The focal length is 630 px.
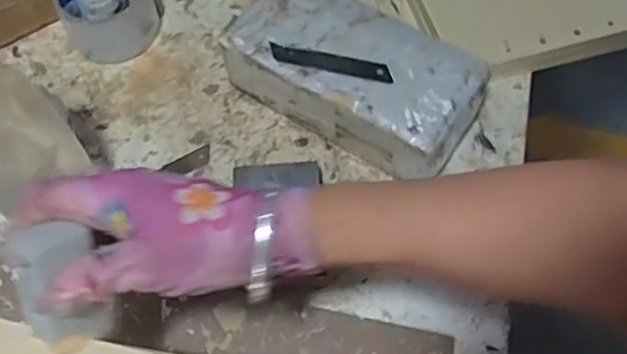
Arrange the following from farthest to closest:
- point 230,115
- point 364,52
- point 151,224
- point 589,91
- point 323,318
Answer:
point 589,91 > point 230,115 > point 364,52 > point 323,318 > point 151,224

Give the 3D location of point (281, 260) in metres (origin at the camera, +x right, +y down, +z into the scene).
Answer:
(-0.016, 0.041, 0.306)

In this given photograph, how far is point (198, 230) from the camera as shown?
11.70 inches

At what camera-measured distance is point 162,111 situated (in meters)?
0.573

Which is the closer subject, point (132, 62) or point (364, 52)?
point (364, 52)

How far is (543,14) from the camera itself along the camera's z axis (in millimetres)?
632

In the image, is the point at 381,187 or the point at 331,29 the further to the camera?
the point at 331,29

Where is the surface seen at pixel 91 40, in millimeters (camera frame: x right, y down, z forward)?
(-205, -125, 583)

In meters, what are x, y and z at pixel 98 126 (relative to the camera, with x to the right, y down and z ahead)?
(-0.193, -0.045, 0.564)

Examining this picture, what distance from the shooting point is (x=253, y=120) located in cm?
56.4

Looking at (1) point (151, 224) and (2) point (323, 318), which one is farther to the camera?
(2) point (323, 318)

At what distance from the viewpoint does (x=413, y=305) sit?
47.9 centimetres

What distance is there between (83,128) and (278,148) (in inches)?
6.94

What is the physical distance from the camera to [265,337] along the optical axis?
454 mm

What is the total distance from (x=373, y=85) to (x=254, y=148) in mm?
122

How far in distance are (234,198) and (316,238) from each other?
0.150ft

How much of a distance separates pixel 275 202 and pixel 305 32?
253mm

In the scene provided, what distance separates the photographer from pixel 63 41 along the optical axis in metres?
0.612

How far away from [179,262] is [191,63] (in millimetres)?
337

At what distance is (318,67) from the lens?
1.664 ft

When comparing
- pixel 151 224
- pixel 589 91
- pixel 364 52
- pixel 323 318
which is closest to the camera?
pixel 151 224

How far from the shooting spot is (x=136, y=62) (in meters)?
0.600

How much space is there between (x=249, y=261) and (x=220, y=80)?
0.312 m
